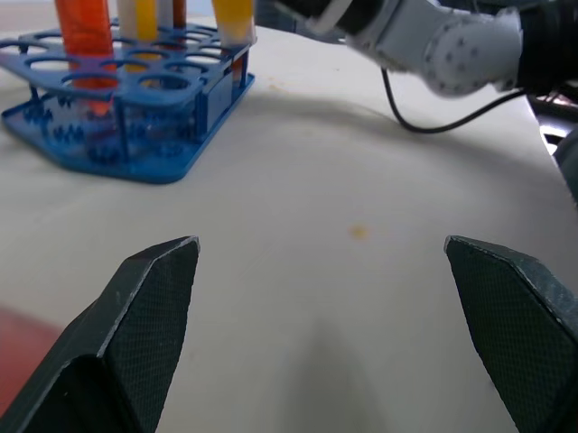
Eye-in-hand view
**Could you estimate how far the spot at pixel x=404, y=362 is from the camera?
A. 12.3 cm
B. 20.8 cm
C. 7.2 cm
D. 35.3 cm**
A.

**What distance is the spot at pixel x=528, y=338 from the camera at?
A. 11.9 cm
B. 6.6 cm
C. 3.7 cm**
B.

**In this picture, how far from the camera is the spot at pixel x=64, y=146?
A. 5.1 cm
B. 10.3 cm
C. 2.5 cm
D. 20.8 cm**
D.

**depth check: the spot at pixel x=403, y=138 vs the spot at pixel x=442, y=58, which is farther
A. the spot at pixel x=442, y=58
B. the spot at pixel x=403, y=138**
B.

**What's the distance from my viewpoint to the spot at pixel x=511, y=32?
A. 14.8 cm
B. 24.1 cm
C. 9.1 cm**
B.

